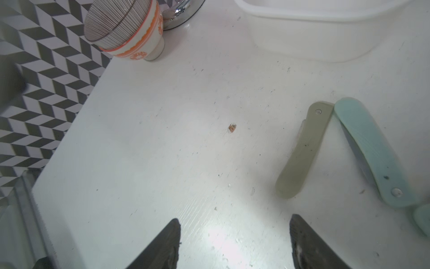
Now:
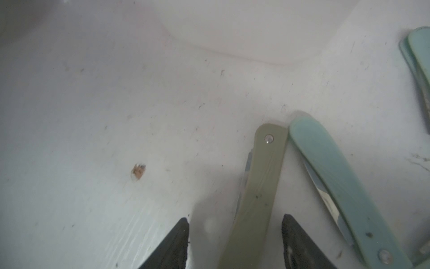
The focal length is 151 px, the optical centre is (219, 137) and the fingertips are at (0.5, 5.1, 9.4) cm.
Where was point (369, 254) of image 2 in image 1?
[382, 190]
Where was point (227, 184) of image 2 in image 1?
[286, 139]
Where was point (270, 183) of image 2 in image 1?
[315, 137]
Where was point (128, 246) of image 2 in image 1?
[225, 166]
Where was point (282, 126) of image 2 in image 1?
[329, 104]
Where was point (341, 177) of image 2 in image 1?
[369, 141]
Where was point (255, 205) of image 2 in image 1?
[304, 150]
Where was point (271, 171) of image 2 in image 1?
[317, 132]
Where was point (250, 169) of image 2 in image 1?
[302, 129]
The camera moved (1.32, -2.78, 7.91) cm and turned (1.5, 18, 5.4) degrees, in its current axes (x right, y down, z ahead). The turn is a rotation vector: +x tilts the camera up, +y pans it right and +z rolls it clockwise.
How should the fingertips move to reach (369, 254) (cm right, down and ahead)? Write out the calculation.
Match in image 1: (382, 190)
Lens distortion: small
Without the rotation = (382, 190) rotated by (-1.5, -18, -5.4) degrees = (307, 172)
Shift in y = 172 - 254 = -82 px
Pixels from centre = 172 - 137 = 35 px
Depth = (focal length * move down - pixels from centre * move ahead) / shift = (151 * (-2.78) - 35 * 7.91) / (-82) = (-419.78 - 276.85) / (-82) = -696.63 / (-82) = 8.5 cm
Right of the camera ≈ 8.5 cm
Down from the camera ≈ 6.1 cm
Offset = (right, down, depth) - fingertips = (8.5, 6.1, 8.5) - (0.5, 5.1, 9.4) = (8.0, 1.0, -0.9) cm
Between the fingers? no
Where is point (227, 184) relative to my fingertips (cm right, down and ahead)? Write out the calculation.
Match in image 1: (286, 139)
Lens distortion: small
Without the rotation = (286, 139) rotated by (-1.5, -18, -5.4) degrees = (235, 139)
Shift in y = 139 - 184 = -45 px
Pixels from centre = 139 - 137 = 2 px
Depth = (focal length * move down - pixels from centre * move ahead) / shift = (151 * (-2.78) - 2 * 7.91) / (-45) = (-419.78 - 15.82) / (-45) = -435.6 / (-45) = 9.7 cm
Right of the camera ≈ 0.5 cm
Down from the camera ≈ 2.8 cm
Offset = (right, down, depth) - fingertips = (0.5, 2.8, 9.7) - (0.5, 5.1, 9.4) = (0.0, -2.3, 0.3) cm
Between the fingers? no
